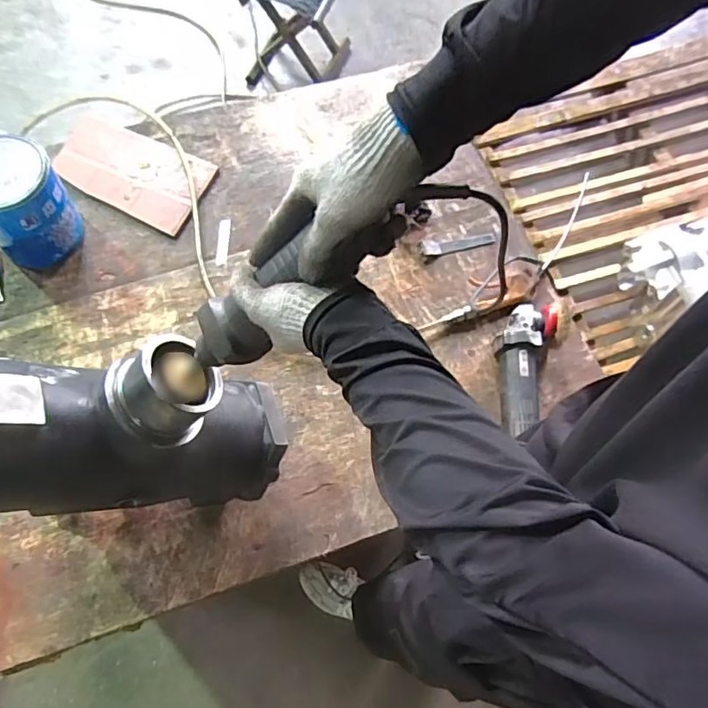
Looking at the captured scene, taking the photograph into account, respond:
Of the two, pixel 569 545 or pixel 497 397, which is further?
pixel 497 397

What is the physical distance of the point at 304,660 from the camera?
45.40 inches

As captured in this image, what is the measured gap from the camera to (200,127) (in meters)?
1.132

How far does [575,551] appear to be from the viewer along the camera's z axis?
256mm

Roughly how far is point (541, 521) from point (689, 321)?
145 mm

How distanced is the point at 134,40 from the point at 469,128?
1.921 meters

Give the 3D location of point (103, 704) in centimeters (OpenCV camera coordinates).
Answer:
(-54.2, 75.8, 103.7)

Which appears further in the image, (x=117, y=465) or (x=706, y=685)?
(x=117, y=465)

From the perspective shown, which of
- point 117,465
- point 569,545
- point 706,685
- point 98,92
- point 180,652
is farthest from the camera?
point 98,92

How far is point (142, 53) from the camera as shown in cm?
187.1

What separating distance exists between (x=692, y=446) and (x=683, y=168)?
1711mm

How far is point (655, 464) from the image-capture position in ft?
0.989

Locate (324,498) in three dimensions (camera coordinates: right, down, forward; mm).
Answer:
(-48, 232, 837)

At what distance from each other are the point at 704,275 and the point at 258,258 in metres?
1.178

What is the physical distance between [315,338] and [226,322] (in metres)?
0.117

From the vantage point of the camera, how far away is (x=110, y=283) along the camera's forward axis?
961mm

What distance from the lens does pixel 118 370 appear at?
0.581m

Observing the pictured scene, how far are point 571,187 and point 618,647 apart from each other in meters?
1.631

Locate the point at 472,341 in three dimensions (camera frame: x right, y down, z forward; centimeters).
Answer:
(20.5, -1.5, 98.9)

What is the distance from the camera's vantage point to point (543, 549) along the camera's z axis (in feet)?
0.885

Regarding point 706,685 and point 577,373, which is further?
point 577,373

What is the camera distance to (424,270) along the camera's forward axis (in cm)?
103.3

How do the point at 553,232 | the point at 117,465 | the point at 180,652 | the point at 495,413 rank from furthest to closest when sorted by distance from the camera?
the point at 553,232 → the point at 180,652 → the point at 495,413 → the point at 117,465
